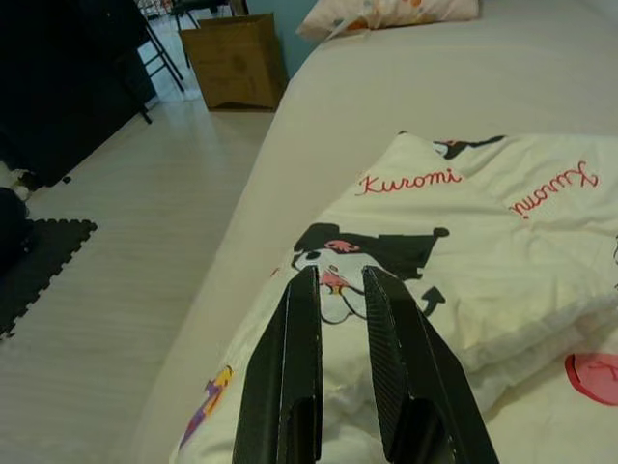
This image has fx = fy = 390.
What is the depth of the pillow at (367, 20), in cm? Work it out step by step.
True size ≈ 56.7 cm
Endpoints: (304, 20), (465, 20)
Size in the image = 465 - 304 = 161 px
Distance from the camera = focal length * true size / size in the image = 390 * 56.7 / 161 = 137.3 cm
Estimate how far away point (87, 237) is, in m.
1.468
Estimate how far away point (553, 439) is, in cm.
38.0
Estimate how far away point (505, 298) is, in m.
0.408
